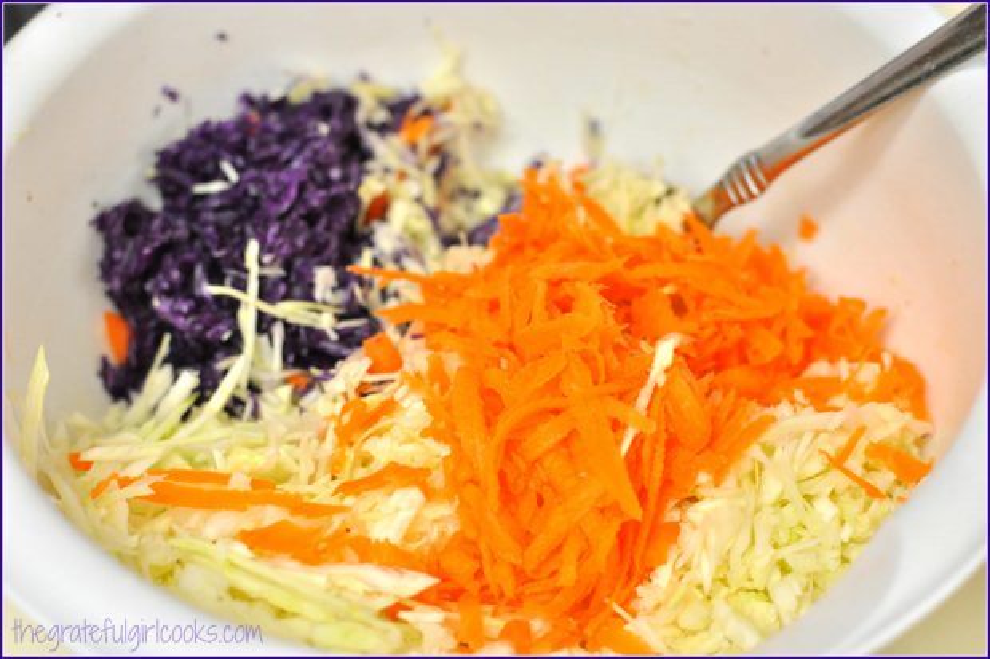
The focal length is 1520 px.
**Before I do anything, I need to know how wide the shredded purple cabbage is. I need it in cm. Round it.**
8 centimetres

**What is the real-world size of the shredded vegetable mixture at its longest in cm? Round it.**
19 centimetres

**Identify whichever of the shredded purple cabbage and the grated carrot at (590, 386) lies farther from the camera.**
the shredded purple cabbage

